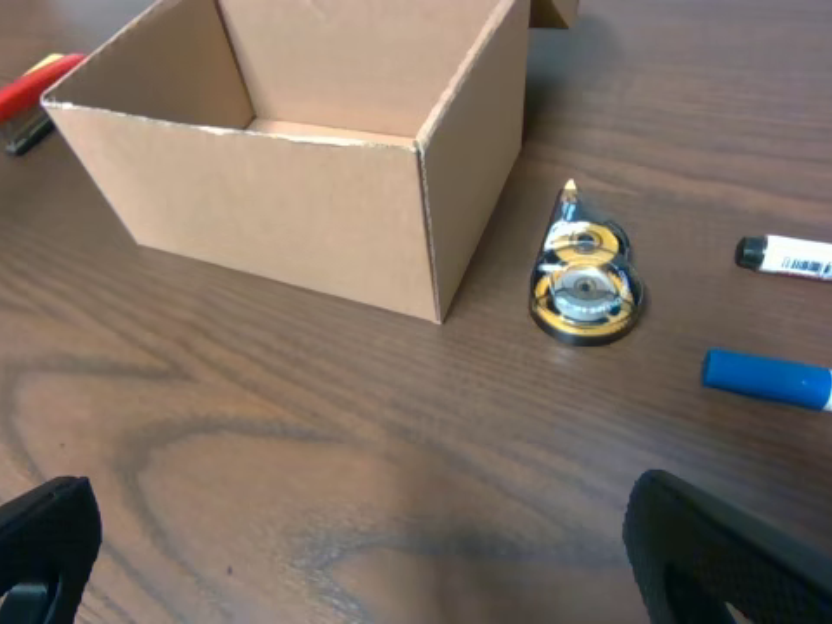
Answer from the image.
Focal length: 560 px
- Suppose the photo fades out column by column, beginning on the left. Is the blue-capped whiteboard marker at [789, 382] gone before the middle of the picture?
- No.
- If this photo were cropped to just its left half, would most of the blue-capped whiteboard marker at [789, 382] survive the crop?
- No.
